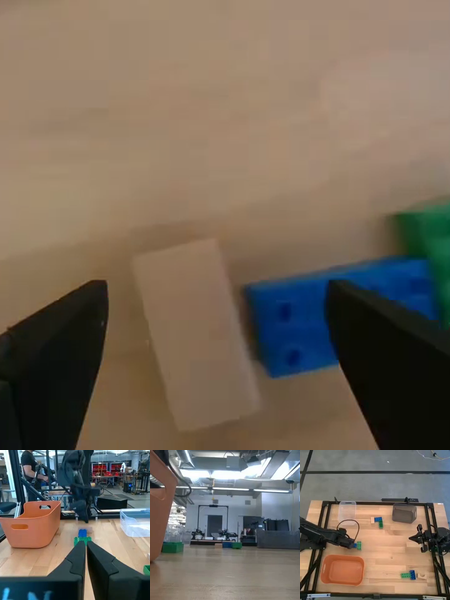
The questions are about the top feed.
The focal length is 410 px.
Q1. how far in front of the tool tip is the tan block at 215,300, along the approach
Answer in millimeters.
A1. The remaining forward travel before the fingers are even with the tan block at 215,300 is 25 mm.

